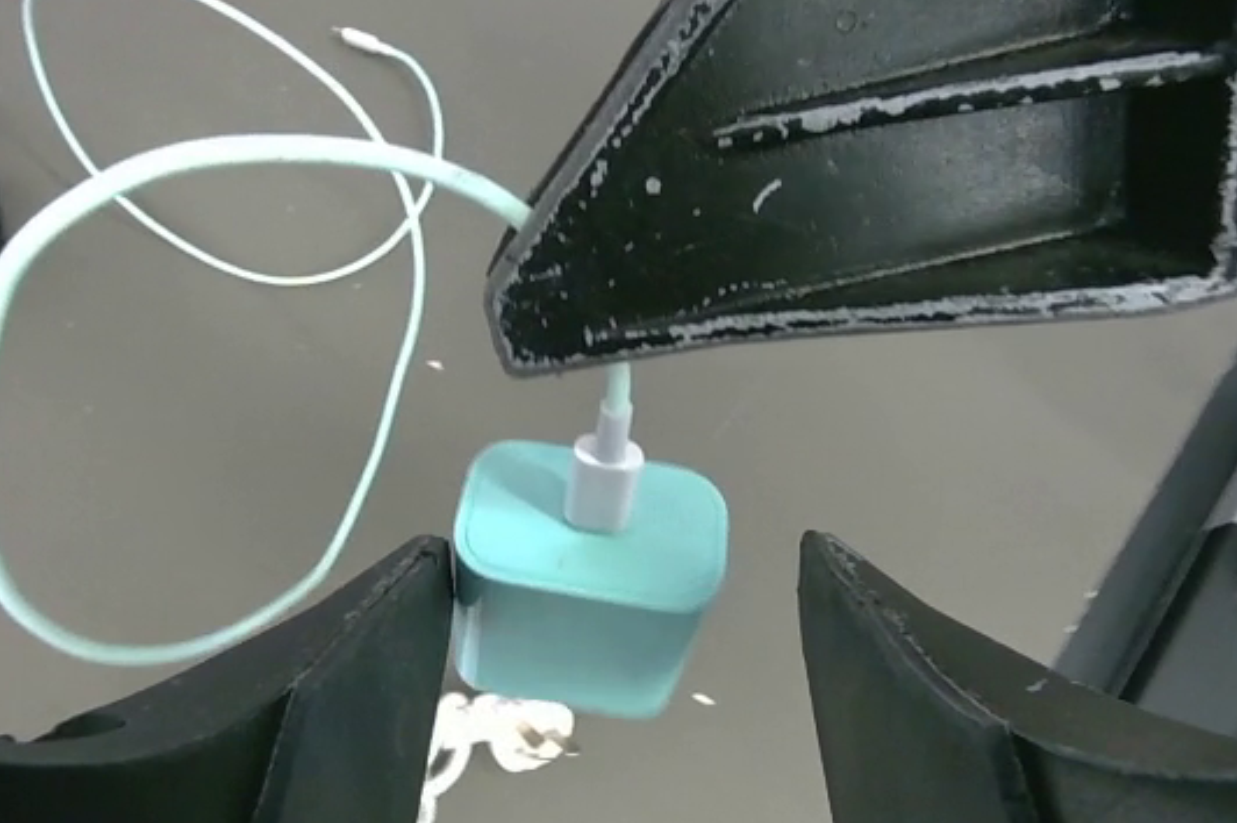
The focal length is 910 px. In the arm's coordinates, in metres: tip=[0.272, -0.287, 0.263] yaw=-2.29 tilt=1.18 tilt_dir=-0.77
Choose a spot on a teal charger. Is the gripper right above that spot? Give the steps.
Teal charger: pixel (582, 619)
Where the gripper would land: (622, 557)
Gap right in the image ≈ -0.007 m
Gap up in the image ≈ -0.012 m
Image right, in the arm's axes = (cos(yaw), sin(yaw)) = (cos(-2.29), sin(-2.29)) = (-0.659, -0.752)
Image up, in the arm's axes = (-sin(yaw), cos(yaw)) = (0.752, -0.659)
Move = gap right * image right + gap up * image up = -0.007 * (-0.659, -0.752) + (-0.012) * (0.752, -0.659) = (-0.004, 0.013) m
New position = tip + move = (0.272, -0.287) + (-0.004, 0.013) = (0.268, -0.274) m
Length of the move = sqrt((-0.004)^2 + 0.013^2) = 0.014 m
Lined up (within 0.02 m)? 0.014 < 0.02, so yes
